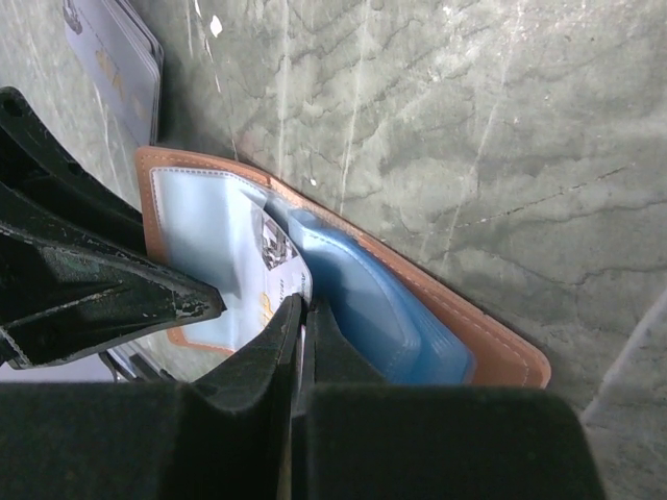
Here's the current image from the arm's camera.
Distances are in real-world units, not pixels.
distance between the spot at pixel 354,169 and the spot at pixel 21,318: 14.8 cm
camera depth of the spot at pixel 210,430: 3.9 cm
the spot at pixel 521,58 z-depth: 7.9 cm
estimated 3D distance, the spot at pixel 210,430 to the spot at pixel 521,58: 7.6 cm
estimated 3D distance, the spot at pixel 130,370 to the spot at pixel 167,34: 44.7 cm
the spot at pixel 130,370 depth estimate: 51.8 cm
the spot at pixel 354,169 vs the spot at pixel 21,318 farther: the spot at pixel 21,318
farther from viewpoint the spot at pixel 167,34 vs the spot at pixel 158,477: the spot at pixel 167,34
